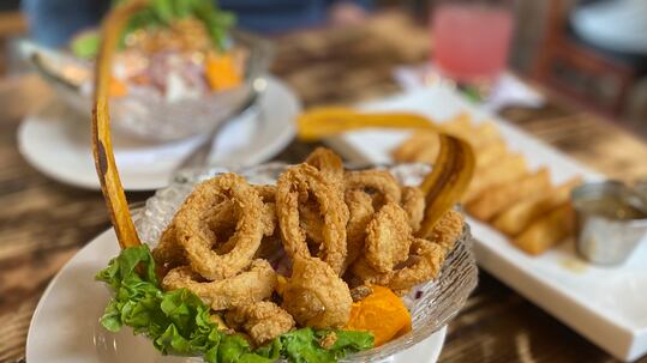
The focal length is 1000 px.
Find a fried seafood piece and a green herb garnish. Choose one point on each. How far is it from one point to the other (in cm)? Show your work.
Fried seafood piece: pixel (226, 288), depth ≈ 57.0 cm
Green herb garnish: pixel (202, 332), depth ≈ 55.3 cm
Offset in the image plane ≈ 2.7 cm
Depth offset = 57.0 - 55.3 = 1.7 cm
Straight-line distance = √(offset in the image plane² + depth offset²) = √(2.7² + 1.7²) = 3.2 cm
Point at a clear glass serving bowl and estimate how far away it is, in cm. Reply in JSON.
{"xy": [419, 300], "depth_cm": 62.2}
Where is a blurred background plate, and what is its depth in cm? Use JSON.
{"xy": [155, 161], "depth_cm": 86.8}
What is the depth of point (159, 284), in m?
0.587
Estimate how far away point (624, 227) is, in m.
0.729
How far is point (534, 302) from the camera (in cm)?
72.3
